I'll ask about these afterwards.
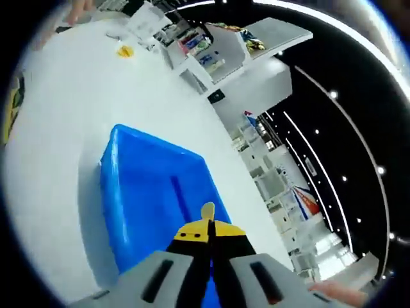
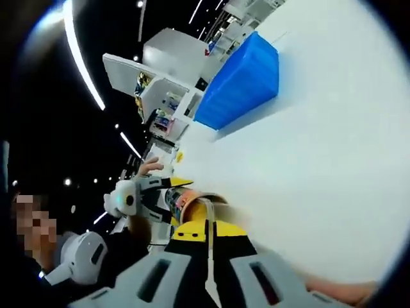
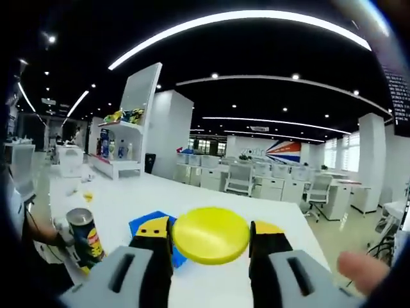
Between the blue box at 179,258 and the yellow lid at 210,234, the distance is 31.7 centimeters.
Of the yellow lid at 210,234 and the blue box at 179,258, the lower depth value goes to the yellow lid.
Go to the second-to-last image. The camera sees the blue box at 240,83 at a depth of 18.1 centimeters.
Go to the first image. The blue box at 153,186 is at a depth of 20.7 centimeters.
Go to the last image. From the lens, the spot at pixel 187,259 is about 33.6 centimeters away.
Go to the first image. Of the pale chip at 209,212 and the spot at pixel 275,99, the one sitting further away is the spot at pixel 275,99.
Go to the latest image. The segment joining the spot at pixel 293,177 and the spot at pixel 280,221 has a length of 185.4 centimeters.
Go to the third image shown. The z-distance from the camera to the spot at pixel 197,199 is 91.9 centimeters.
